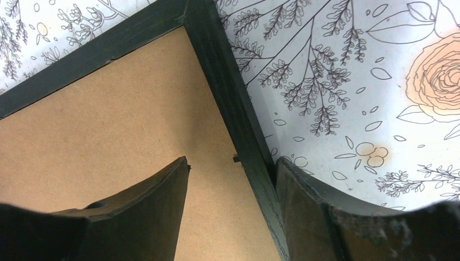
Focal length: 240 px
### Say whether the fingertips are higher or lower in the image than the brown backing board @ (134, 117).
The fingertips are lower in the image.

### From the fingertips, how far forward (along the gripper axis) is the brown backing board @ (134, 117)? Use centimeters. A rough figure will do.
Along the gripper's pointing direction, the brown backing board @ (134, 117) lies ahead of the fingertips by 3 centimeters.

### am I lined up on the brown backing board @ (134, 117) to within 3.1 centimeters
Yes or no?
No.

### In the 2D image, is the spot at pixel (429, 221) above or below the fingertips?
The spot at pixel (429, 221) appears below the fingertips in the 2D image.

